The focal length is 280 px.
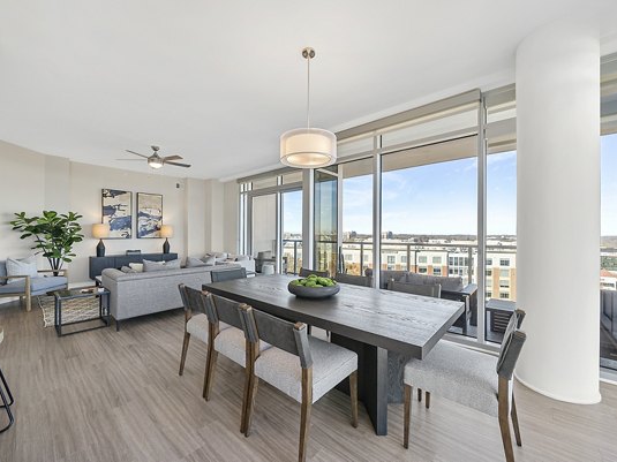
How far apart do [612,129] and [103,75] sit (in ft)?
15.8

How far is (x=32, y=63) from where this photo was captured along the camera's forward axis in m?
2.60

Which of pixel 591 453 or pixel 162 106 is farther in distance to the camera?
pixel 162 106

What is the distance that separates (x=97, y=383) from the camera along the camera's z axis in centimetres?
233

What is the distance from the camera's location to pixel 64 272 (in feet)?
17.3

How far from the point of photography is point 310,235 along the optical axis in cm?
500

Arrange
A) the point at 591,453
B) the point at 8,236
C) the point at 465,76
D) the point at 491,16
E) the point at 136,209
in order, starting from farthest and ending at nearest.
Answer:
1. the point at 136,209
2. the point at 8,236
3. the point at 465,76
4. the point at 491,16
5. the point at 591,453

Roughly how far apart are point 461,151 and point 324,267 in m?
2.78

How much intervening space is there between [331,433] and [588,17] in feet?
11.5

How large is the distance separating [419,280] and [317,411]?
2273 millimetres

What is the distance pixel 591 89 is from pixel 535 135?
1.42 ft

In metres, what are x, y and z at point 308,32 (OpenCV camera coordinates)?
(0.00, -1.59, 2.21)

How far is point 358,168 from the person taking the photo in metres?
4.44

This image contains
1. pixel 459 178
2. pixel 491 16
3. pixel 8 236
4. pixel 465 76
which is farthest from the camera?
pixel 8 236

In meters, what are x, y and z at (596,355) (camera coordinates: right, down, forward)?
(2.18, 0.94, 2.08)

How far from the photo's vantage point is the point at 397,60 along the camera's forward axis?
256cm

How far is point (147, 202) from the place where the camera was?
7358 mm

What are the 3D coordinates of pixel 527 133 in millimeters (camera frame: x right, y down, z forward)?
(1856, -828, 2325)

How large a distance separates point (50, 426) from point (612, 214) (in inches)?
183

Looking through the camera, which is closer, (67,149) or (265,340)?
(265,340)

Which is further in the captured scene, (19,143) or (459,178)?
(19,143)

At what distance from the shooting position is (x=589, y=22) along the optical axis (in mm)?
2074

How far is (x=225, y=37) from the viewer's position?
2265 mm
